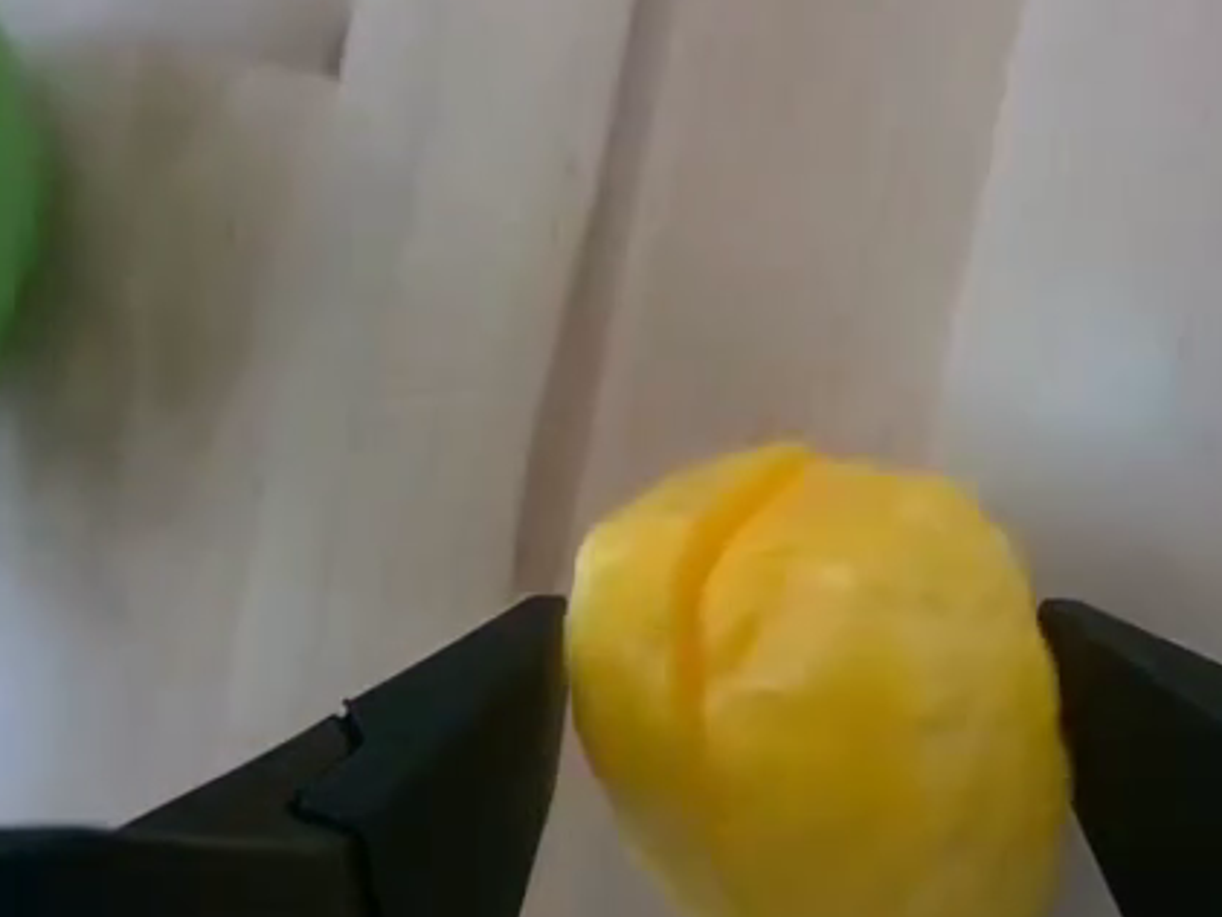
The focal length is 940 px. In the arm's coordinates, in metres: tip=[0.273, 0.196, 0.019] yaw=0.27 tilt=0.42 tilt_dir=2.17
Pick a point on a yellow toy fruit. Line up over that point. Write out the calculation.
Yellow toy fruit: at (817, 712)
Going straight down, the gripper lands at: (805, 635)
Error right in the picture ≈ 0.003 m
Error up in the picture ≈ -0.004 m
Picture right, in the arm's axes = (cos(yaw), sin(yaw)) = (cos(0.27), sin(0.27)) = (0.964, 0.267)
Picture up, in the arm's axes = (-sin(yaw), cos(yaw)) = (-0.267, 0.964)
Move = error right * picture right + error up * picture up = 0.003 * (0.964, 0.267) + (-0.004) * (-0.267, 0.964) = (0.004, -0.003) m
Goal = tip + move = (0.273, 0.196) + (0.004, -0.003) = (0.277, 0.193) m
Length of the move = sqrt(0.004^2 + (-0.003)^2) = 0.005 m
Already lined up (within 0.02 m)? 0.005 < 0.02, so yes
